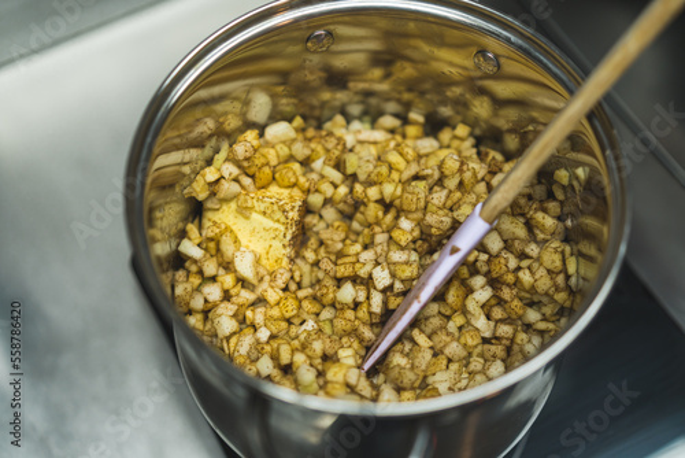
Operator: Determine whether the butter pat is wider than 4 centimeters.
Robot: yes
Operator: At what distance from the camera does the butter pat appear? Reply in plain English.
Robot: Maybe 54.9 centimeters.
